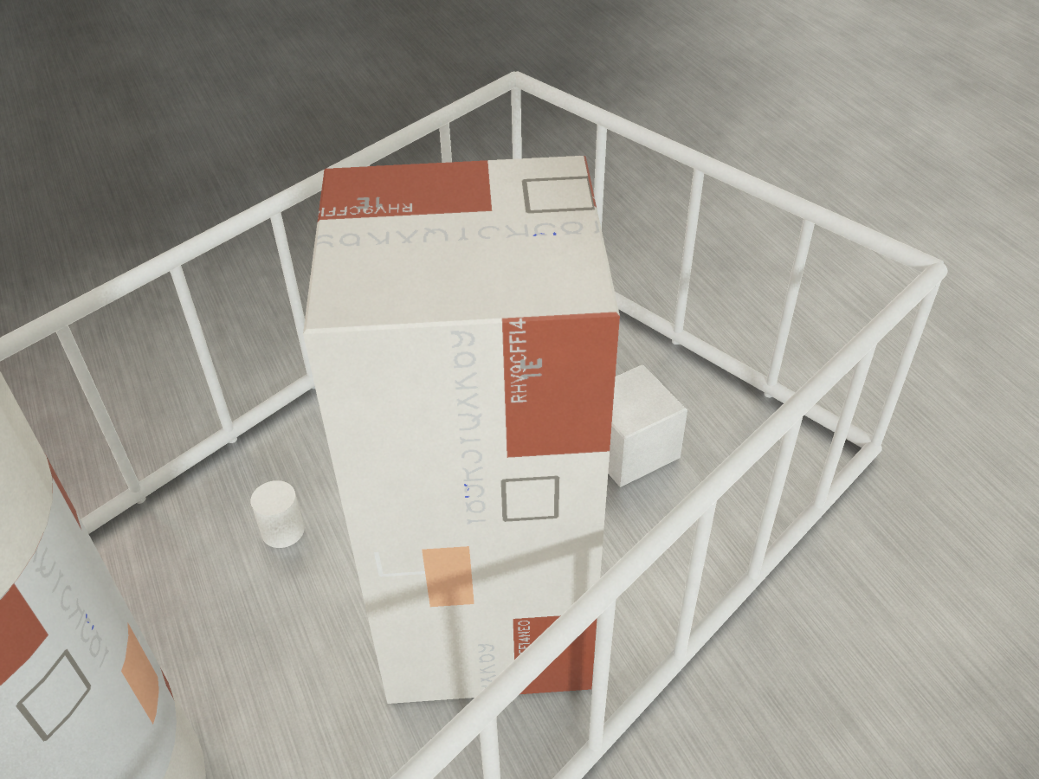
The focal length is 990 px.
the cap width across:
1.8 cm
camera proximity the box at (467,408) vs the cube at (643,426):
The box
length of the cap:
2.8 cm
